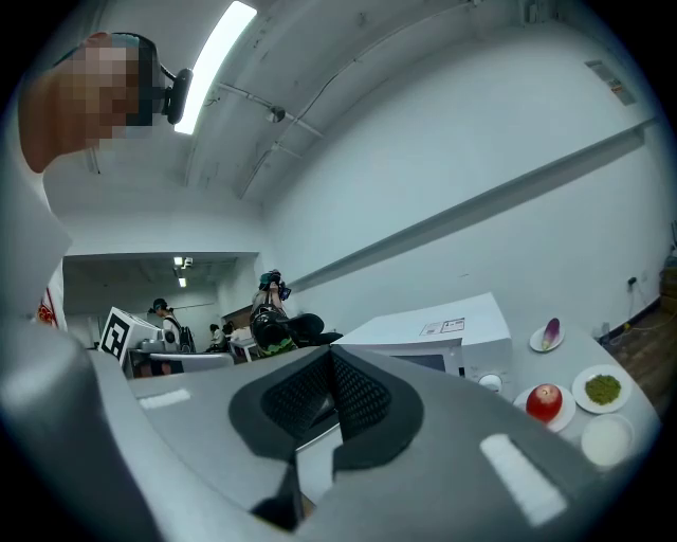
1. How far away does point 290,253 sit from the point where this was shot in cm?
220
2. Distance from point 290,223 to the microwave located at 434,333 in cm?
220
3. Distance from camera to point 259,208: does it exceed 120 cm? Return a boolean.
True
4. How far is point 259,208 to point 290,253 in cm?
129
5. depth of the microwave located at 434,333
[cm]
28
